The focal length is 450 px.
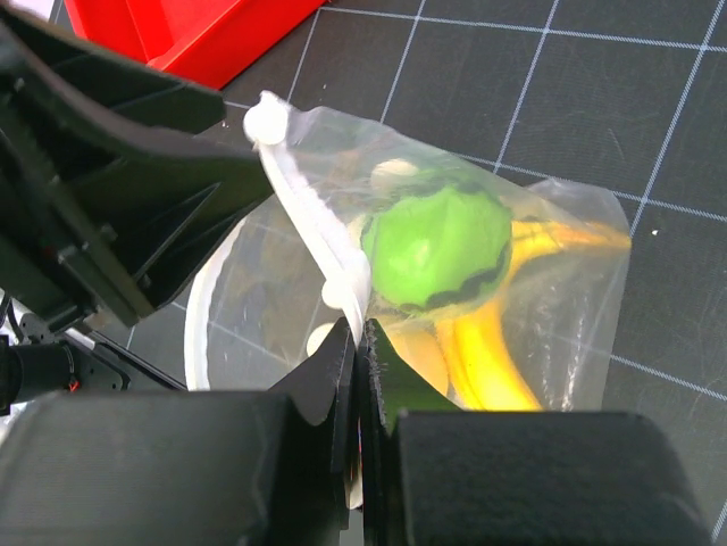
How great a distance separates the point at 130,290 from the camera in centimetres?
14.0

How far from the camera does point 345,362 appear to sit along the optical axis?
0.100 m

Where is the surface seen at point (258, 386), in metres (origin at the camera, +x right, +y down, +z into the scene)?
(-0.100, 0.107, 0.418)

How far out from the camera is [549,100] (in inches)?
13.13

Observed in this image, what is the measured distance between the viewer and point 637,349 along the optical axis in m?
0.298

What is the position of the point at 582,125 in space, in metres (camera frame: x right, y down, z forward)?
(0.159, -0.107, 0.323)

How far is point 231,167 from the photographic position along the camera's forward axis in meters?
0.156

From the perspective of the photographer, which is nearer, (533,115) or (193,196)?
(193,196)

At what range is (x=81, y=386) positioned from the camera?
49.3 cm

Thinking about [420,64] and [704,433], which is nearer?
[704,433]

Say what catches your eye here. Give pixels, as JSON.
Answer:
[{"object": "zipper", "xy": [312, 228]}]

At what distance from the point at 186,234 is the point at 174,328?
337 millimetres

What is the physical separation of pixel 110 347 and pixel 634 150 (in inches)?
21.24

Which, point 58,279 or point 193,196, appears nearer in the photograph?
point 58,279

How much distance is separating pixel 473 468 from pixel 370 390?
0.054 metres

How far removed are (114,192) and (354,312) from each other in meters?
0.077

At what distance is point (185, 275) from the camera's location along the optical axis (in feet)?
0.542

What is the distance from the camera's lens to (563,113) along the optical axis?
12.93 inches
